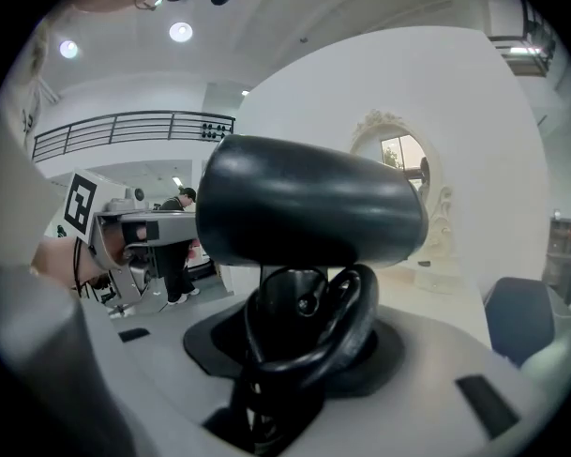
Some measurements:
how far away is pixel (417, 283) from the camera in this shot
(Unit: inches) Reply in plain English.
Roughly 16.3 inches from the viewpoint.

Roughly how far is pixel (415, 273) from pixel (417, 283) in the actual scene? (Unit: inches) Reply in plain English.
Around 1.8 inches, point to point.

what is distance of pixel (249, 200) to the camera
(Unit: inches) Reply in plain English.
2.6 inches or so.

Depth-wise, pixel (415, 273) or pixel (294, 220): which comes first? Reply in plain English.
The closer one is pixel (294, 220).

